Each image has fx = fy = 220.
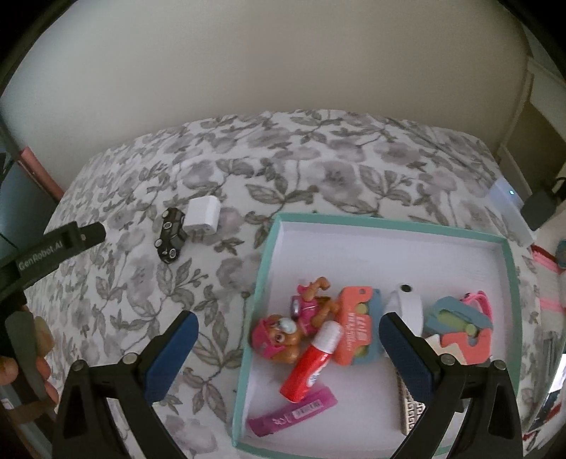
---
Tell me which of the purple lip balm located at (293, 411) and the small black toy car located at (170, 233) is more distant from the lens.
the small black toy car

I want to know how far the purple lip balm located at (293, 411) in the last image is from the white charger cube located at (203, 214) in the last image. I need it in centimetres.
22.6 centimetres

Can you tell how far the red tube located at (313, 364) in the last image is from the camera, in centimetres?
14.9 centimetres

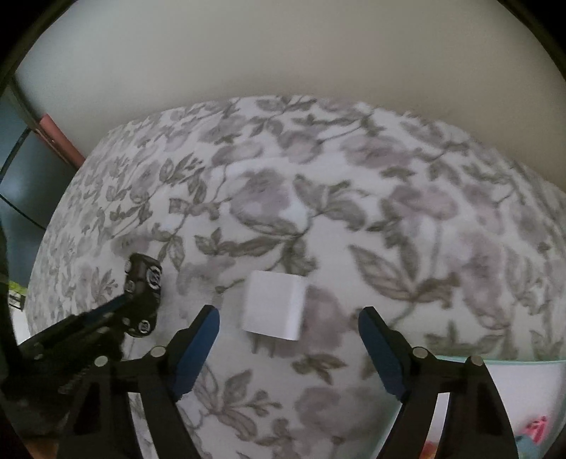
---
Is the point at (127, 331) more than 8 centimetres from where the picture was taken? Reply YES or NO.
YES

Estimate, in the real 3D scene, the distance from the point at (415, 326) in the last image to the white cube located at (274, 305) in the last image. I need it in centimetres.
10.4 centimetres

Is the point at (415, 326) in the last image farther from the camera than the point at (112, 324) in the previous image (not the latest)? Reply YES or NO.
NO

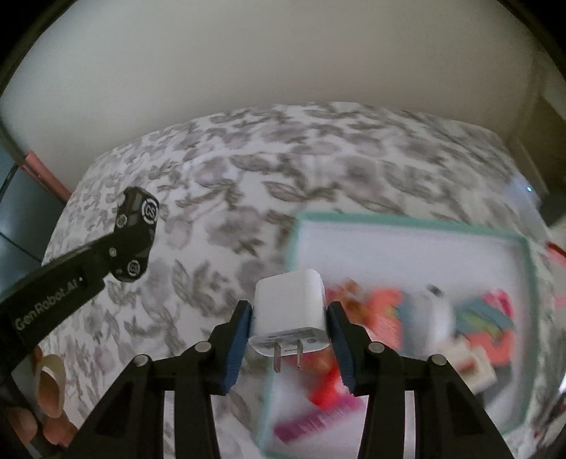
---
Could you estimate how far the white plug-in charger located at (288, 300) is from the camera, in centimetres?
11.1 centimetres

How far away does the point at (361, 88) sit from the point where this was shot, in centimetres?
32.5 centimetres

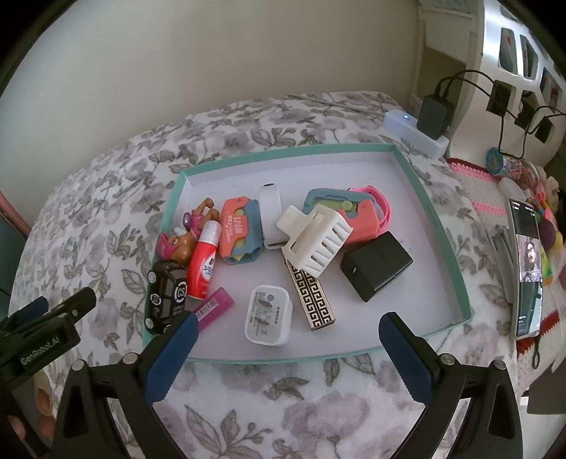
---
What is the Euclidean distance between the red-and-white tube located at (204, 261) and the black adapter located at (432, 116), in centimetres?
35.4 centimetres

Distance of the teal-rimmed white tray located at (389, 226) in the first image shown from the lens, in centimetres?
20.4 centimetres

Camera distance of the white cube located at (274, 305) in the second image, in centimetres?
13.3 centimetres

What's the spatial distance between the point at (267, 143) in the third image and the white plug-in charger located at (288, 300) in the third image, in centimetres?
27.7 centimetres

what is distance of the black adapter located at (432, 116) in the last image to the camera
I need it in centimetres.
22.1 centimetres

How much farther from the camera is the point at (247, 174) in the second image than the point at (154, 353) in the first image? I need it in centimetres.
14.5 centimetres

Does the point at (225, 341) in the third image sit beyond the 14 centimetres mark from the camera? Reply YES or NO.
NO

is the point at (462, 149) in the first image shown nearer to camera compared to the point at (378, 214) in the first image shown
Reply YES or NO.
NO

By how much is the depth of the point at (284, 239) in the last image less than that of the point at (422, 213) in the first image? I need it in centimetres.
3.6 centimetres

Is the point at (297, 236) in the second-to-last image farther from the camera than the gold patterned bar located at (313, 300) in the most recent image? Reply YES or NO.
YES

